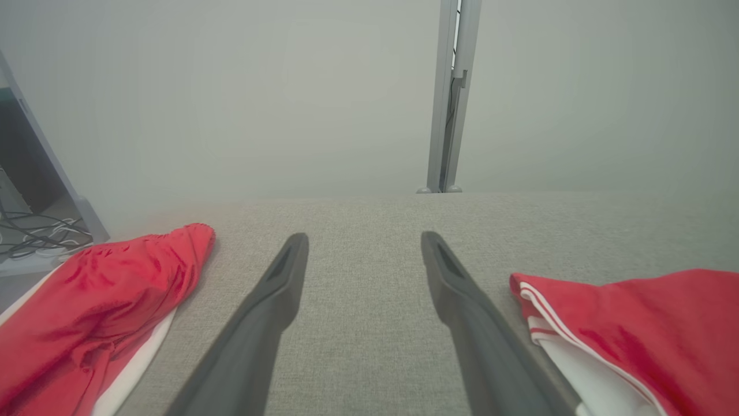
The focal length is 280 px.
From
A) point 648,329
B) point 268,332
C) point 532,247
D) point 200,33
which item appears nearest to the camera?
point 268,332

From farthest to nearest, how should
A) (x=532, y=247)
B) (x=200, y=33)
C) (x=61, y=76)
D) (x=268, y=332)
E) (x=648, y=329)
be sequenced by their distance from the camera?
(x=61, y=76)
(x=200, y=33)
(x=532, y=247)
(x=648, y=329)
(x=268, y=332)

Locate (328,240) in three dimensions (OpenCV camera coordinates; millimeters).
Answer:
(-44, 20, 312)

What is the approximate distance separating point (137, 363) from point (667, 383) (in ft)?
1.052

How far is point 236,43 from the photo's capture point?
1.810 ft

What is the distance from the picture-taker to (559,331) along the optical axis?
177 mm

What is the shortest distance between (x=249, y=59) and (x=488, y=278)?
606 mm

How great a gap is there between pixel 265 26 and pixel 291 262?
0.620m

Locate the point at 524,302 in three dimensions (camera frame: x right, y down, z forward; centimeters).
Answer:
(11.5, 5.9, 20.8)

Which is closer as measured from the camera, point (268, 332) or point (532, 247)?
point (268, 332)

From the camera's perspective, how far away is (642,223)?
316 mm

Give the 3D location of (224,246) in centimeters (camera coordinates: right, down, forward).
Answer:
(-16.0, 2.7, 31.2)

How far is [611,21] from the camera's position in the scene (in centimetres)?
50.7

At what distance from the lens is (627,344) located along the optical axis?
0.519 feet

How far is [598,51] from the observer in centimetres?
53.5

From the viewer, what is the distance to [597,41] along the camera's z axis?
0.526 metres

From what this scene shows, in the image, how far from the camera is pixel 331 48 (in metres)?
0.552

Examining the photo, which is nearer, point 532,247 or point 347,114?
point 532,247

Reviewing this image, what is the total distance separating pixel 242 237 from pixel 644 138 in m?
0.853

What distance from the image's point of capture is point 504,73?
571 millimetres

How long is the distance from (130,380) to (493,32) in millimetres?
714

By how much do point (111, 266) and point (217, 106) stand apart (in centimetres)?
48.3

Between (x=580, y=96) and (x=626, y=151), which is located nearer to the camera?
(x=580, y=96)
